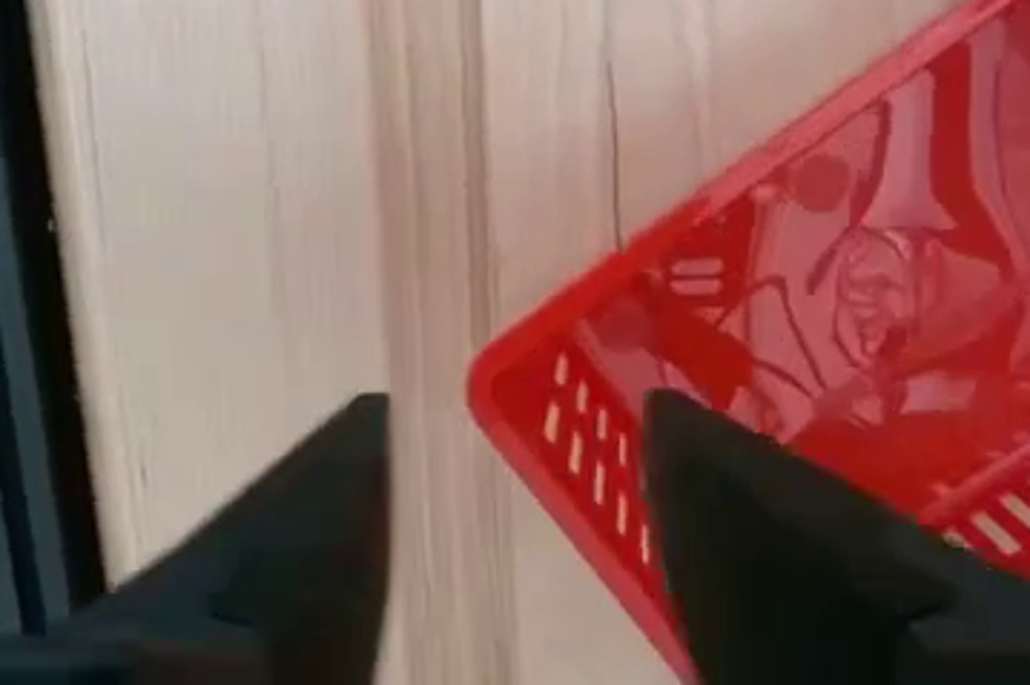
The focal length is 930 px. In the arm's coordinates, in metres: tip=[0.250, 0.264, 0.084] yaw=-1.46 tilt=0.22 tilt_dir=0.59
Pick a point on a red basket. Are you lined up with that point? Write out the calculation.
Red basket: at (999, 288)
Where the gripper would land: (528, 303)
Error right in the picture ≈ 0.099 m
Error up in the picture ≈ 0.005 m
Picture right, in the arm's axes = (cos(yaw), sin(yaw)) = (cos(-1.46), sin(-1.46)) = (0.111, -0.994)
Picture up, in the arm's axes = (-sin(yaw), cos(yaw)) = (0.994, 0.111)
Move = error right × picture right + error up × picture up = 0.099 × (0.111, -0.994) + 0.005 × (0.994, 0.111) = (0.016, -0.098) m
Goal = tip + move = (0.250, 0.264) + (0.016, -0.098) = (0.266, 0.166) m
Distance to move = √(0.016² + (-0.098)²) = 0.099 m
Lined up (within 0.02 m)? 0.099 ≥ 0.02, so no
